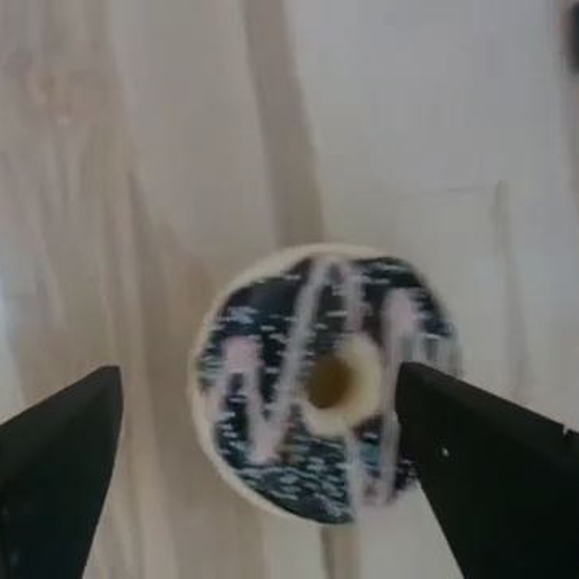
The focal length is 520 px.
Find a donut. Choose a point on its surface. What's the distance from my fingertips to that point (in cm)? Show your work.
Where the fingertips would meet: pixel (267, 385), depth: about 11.0 cm
Donut: pixel (328, 443), depth: about 14.7 cm
Forward = object depth - fingertip depth = 14.7 - 11.0 = 3.7 cm
Right of the fingertips: about 2.1 cm
Down from the fingertips: about 2.3 cm
Total distance = sqrt(forward^2 + right^2 + down^2) = sqrt(3.7^2 + 2.1^2 + 2.3^2) = 4.8 cm
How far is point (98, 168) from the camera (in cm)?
16.7
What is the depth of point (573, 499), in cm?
6.1
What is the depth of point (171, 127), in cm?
17.2
